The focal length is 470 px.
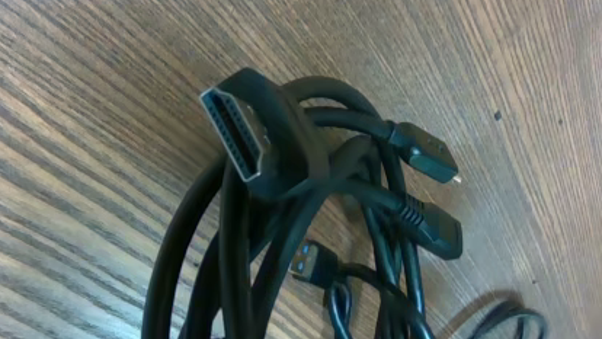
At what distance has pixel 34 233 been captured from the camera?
12.7cm

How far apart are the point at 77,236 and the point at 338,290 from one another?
109 millimetres

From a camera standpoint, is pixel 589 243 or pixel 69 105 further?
pixel 589 243

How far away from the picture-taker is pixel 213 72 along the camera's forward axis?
0.454ft

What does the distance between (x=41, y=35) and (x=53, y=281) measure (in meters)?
0.072

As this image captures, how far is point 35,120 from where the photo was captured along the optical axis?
0.117 meters

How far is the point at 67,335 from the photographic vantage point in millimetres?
146

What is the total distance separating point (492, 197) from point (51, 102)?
0.693ft

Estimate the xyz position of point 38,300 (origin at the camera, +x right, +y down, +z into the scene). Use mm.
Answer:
(-80, 40, 136)

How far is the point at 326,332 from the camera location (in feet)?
0.723

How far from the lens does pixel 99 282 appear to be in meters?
0.145

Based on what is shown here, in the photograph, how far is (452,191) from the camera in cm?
22.8

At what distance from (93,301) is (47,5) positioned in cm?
9.0

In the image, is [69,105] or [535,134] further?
[535,134]

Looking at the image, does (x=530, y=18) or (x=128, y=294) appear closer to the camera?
(x=128, y=294)

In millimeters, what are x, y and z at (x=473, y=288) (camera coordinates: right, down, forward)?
(101, 70, 281)

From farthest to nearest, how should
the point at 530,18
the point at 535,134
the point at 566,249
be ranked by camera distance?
the point at 566,249
the point at 535,134
the point at 530,18

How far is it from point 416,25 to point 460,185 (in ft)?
0.286

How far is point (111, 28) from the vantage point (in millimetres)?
118

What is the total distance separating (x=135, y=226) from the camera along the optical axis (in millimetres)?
144

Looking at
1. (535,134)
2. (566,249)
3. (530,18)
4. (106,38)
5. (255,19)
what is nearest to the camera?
(106,38)

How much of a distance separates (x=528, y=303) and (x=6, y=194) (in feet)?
1.087

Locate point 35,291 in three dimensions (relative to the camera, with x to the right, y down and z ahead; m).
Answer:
(-0.080, 0.037, 0.134)
